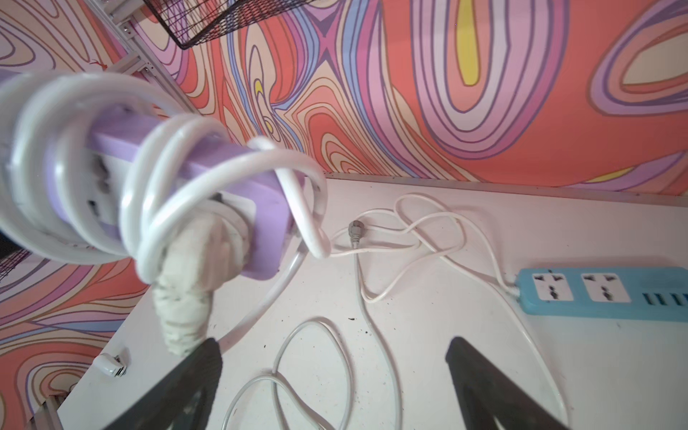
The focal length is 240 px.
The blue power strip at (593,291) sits 38 cm from the gripper's fingertips.
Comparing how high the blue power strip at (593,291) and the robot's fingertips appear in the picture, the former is higher.
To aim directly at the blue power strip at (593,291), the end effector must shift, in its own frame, down.
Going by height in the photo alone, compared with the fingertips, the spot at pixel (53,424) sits lower.
